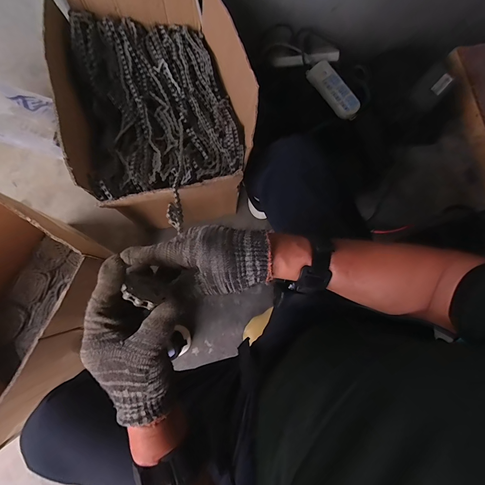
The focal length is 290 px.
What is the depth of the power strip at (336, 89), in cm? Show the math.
Opposite edges: (313, 65), (354, 116)
Physical size: about 19.6 cm
Apparent size = sqrt((354 - 313)^2 + (116 - 65)^2) = 65 px
Distance from the camera = focal length * physical size / apparent size = 290 * 19.6 / 65 = 87.4 cm
